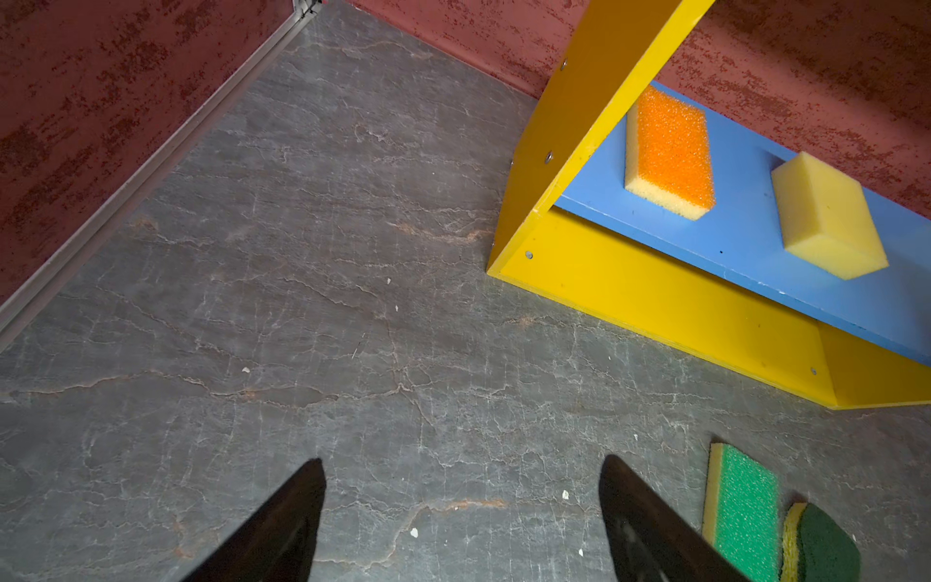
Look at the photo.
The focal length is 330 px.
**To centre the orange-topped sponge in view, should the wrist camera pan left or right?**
Right.

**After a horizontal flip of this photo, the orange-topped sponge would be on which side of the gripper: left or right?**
Left.

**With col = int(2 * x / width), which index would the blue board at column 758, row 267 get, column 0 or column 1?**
Column 1.

